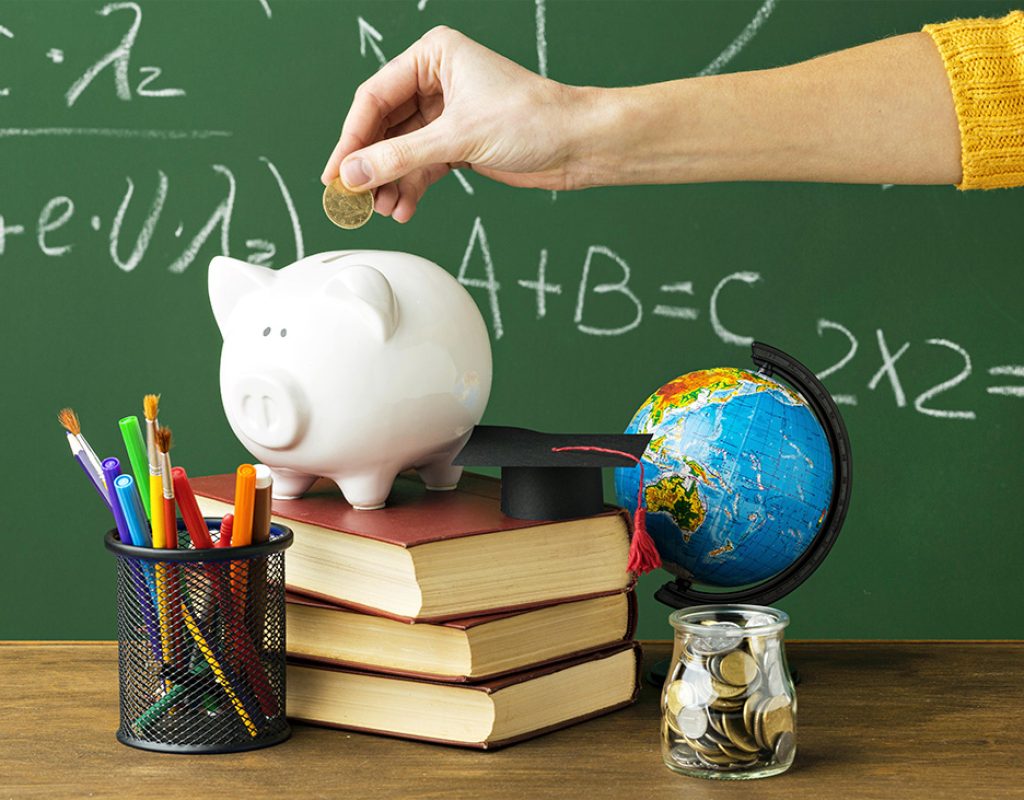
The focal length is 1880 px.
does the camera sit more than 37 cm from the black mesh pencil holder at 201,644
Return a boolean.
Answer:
True
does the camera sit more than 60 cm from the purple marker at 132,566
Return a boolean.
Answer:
True
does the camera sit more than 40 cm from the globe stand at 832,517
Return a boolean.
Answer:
True
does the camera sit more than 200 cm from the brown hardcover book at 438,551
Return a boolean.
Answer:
False
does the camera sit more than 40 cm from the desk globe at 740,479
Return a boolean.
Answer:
True
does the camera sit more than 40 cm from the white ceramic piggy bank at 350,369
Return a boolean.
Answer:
True
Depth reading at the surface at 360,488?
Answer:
Around 87.9 cm.
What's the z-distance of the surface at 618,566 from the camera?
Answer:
Around 87.9 cm.
